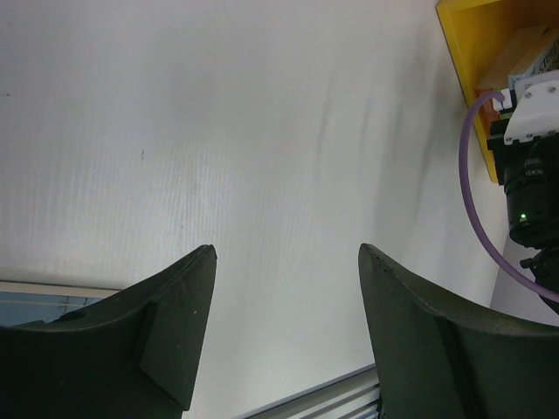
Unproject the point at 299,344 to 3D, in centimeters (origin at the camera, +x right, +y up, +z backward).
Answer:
(1.8, -16.1, -40.7)

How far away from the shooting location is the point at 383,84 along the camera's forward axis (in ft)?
1.31

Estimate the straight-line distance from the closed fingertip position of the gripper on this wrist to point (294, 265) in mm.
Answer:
231

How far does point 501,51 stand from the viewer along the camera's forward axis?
0.51 meters

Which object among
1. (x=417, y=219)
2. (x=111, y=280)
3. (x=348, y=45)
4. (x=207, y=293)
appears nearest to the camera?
(x=207, y=293)

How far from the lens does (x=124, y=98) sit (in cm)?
24.4

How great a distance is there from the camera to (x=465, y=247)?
61.2 cm

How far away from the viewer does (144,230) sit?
272 mm

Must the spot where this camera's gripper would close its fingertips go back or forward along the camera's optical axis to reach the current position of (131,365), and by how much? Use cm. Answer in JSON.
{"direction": "back", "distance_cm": 7.7}

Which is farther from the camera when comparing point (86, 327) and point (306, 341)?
point (306, 341)

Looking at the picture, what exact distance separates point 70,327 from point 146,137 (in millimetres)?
222

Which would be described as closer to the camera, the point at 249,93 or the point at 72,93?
the point at 72,93

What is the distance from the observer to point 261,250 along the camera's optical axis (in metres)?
0.34

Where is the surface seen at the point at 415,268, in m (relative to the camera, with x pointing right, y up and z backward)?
(0.203, -0.090, -0.526)

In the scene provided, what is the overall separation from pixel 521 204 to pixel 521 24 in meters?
0.35

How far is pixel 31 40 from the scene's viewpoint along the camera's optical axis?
0.21 metres

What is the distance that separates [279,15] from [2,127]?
22.9cm

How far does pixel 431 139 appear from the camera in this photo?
0.48 metres

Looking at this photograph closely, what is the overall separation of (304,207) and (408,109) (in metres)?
0.20

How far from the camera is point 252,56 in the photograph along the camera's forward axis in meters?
0.29

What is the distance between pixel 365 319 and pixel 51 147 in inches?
16.40

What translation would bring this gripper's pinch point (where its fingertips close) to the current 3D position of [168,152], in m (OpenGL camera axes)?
(-0.093, 0.065, -0.121)

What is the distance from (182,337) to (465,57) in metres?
0.52

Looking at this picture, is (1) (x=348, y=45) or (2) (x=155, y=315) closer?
(2) (x=155, y=315)

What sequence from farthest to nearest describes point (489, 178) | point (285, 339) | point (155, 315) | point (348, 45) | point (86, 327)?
point (489, 178), point (285, 339), point (348, 45), point (155, 315), point (86, 327)

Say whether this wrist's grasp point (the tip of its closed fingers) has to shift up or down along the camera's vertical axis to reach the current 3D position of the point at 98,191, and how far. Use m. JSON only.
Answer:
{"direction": "up", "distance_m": 0.033}

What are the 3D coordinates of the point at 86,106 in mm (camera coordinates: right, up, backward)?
(-136, 71, -231)
